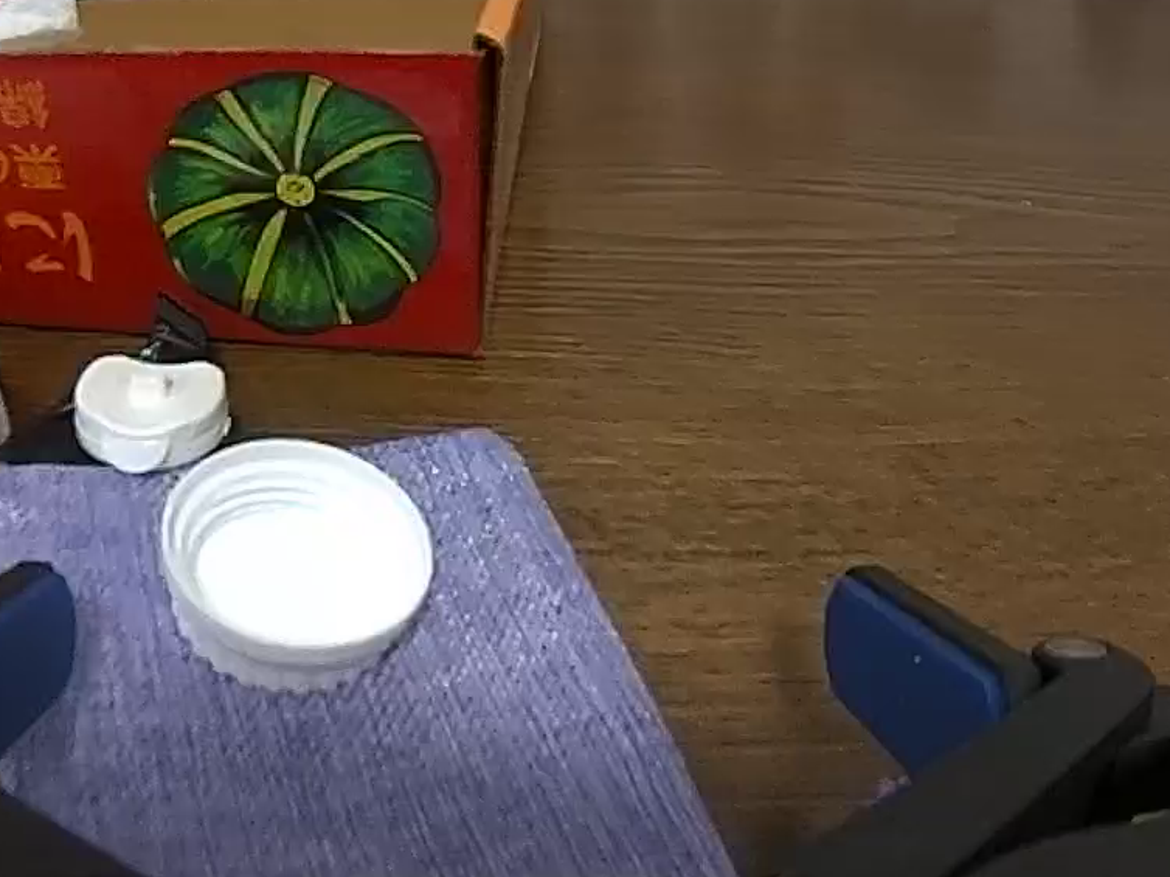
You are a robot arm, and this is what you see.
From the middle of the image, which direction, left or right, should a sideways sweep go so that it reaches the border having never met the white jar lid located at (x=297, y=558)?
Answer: Right
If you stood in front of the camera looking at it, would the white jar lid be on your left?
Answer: No
